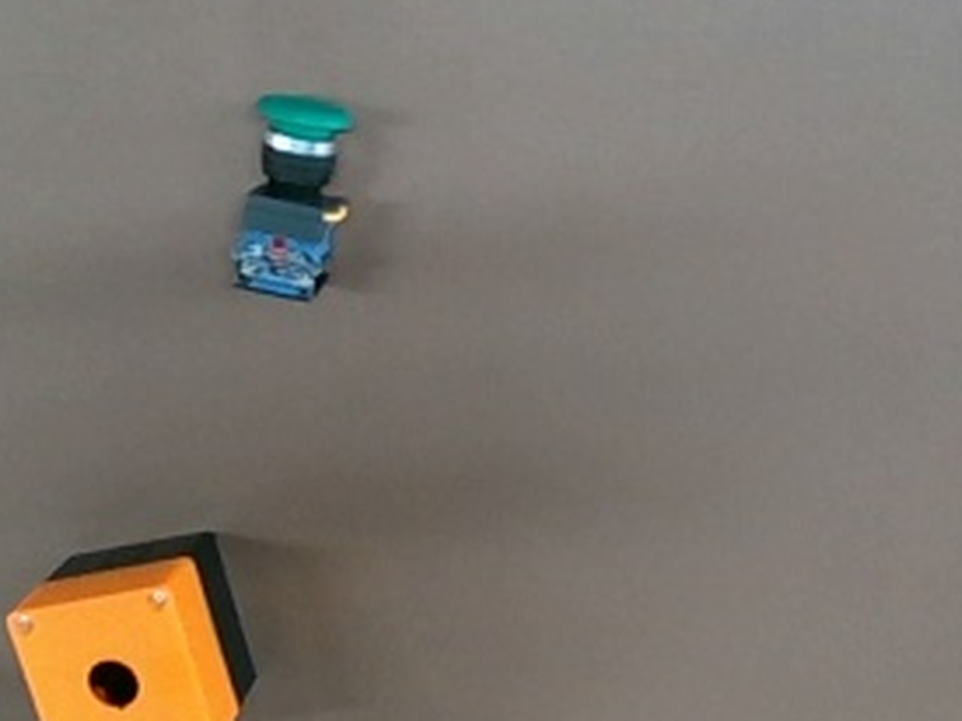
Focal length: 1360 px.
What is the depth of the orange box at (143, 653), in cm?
56.0
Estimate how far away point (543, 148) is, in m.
0.563
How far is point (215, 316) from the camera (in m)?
0.587
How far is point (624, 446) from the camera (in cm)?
59.8
